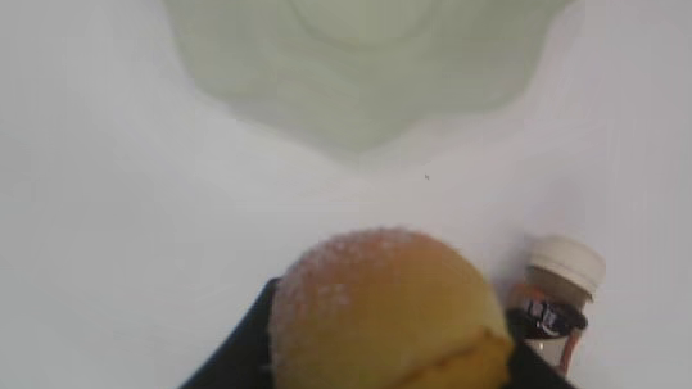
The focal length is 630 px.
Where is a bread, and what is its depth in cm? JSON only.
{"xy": [392, 347], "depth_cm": 7.6}
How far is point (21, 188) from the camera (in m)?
0.323
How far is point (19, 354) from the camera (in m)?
0.310
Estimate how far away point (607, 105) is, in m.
0.341
